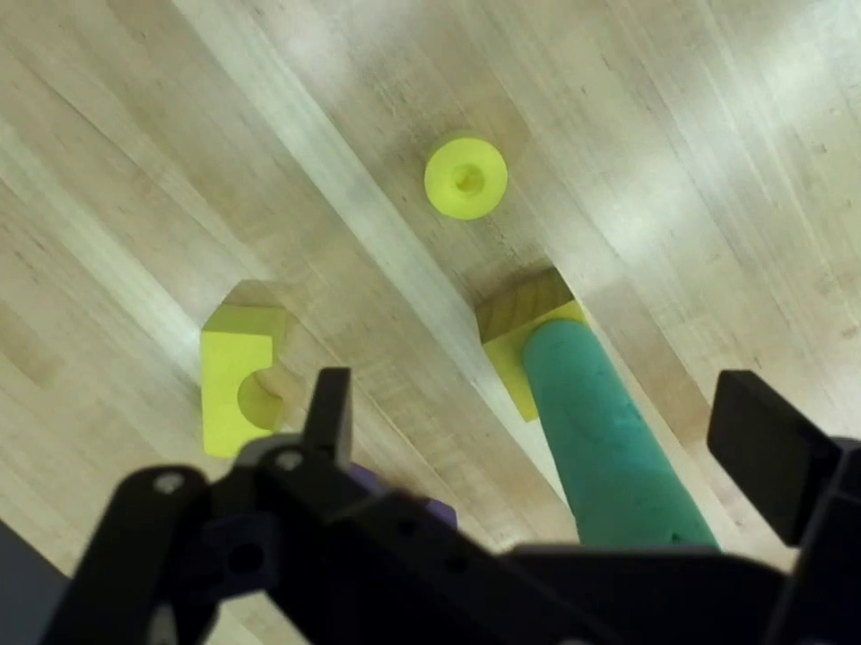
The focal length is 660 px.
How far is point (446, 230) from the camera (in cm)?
34.8
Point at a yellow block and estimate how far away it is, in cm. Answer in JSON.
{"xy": [538, 303], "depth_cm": 32.6}
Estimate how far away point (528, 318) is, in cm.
31.8
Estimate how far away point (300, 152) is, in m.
0.335
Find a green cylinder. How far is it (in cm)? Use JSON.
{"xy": [630, 500], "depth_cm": 19.8}
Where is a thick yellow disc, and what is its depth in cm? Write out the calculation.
Pixel: (466, 171)
Edges: (436, 208), (495, 148)
Apparent span = √((495 - 436)² + (208 - 148)²) = 84 px
True span ≈ 3.8 cm
Distance from the camera = focal length · true span / apparent span = 660 · 3.8 / 84 = 29.9 cm
